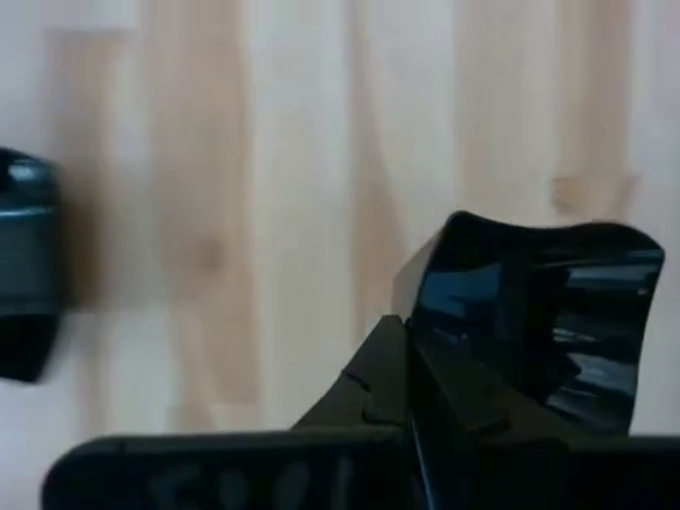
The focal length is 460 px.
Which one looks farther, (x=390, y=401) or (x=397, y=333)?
(x=397, y=333)

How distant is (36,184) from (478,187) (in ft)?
0.579

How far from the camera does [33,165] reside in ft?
0.587

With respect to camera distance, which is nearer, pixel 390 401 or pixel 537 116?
pixel 390 401

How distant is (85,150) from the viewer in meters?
0.206

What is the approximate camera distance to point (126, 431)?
219mm

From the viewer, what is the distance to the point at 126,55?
20.1 cm

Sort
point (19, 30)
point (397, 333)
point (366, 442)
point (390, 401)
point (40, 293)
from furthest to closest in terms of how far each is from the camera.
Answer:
point (19, 30) > point (40, 293) > point (397, 333) > point (390, 401) > point (366, 442)

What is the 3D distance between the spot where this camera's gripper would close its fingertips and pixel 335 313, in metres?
0.102

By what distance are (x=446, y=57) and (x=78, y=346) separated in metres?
0.209

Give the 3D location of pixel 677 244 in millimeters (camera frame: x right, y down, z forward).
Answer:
(154, -5, 197)

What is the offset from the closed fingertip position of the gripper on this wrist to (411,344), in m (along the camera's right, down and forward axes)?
(-0.003, -0.002, -0.019)

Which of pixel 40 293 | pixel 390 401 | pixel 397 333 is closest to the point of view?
pixel 390 401

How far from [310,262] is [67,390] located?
5.04 inches

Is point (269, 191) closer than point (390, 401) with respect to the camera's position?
No

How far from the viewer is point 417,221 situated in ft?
0.663

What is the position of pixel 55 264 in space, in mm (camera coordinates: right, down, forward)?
(-107, 4, 180)

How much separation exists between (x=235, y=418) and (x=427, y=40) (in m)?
0.190

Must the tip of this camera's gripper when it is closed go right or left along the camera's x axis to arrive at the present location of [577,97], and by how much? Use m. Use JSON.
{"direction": "right", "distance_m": 0.086}

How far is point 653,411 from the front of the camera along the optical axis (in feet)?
0.677

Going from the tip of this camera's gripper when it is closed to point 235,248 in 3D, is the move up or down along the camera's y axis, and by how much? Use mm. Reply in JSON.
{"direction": "up", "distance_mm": 23}

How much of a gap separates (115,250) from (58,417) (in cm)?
8.4

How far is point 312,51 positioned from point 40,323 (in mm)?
152

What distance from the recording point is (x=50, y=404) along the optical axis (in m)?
0.219

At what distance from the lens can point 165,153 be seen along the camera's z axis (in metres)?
0.204

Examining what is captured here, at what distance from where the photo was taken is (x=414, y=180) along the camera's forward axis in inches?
7.88

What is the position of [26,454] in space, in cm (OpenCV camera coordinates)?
(-14.7, 9.4, 22.2)
